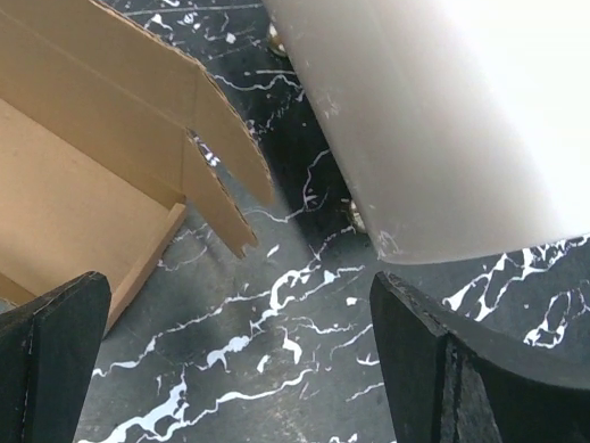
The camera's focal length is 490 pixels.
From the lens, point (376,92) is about 0.16 metres away.
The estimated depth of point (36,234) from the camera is 0.28 metres.
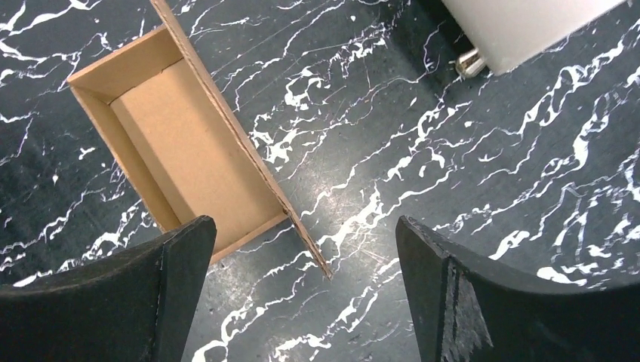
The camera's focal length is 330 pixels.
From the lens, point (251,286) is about 0.30 metres away.
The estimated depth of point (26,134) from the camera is 0.29 metres.
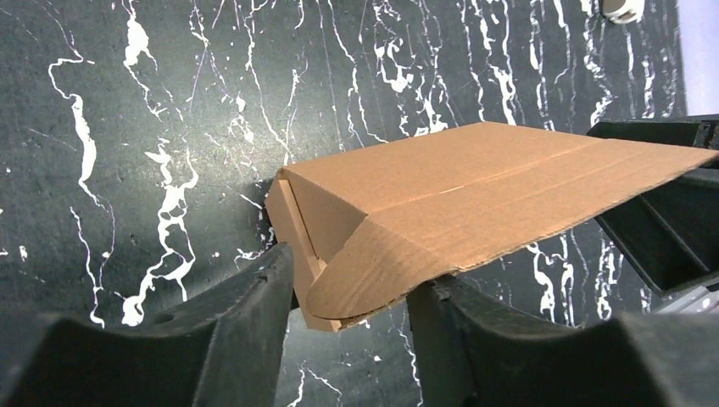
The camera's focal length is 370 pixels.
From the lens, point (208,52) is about 0.24 metres away.
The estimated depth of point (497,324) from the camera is 0.07 metres.
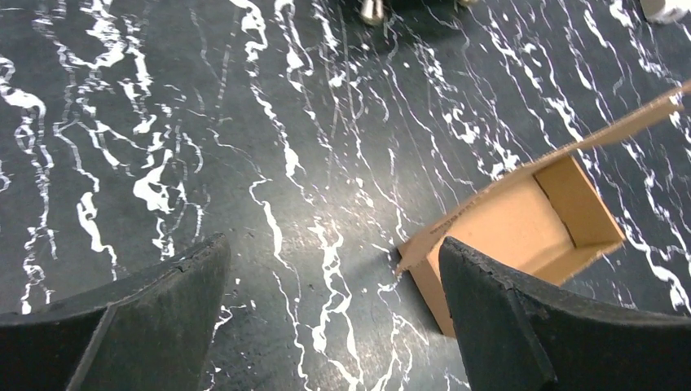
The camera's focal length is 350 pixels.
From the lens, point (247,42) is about 0.36 metres away.
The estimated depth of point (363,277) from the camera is 0.32 metres.
